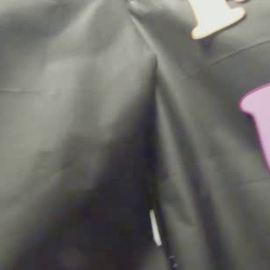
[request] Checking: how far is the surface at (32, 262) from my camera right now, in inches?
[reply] about 13.1 in
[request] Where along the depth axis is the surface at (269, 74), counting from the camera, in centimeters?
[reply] about 66.9 cm
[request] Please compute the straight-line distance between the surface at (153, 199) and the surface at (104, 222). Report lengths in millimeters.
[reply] about 179 mm
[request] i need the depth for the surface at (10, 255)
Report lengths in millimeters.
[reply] about 315 mm
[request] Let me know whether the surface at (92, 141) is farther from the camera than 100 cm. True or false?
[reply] false
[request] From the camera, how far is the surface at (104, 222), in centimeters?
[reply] about 45.8 cm
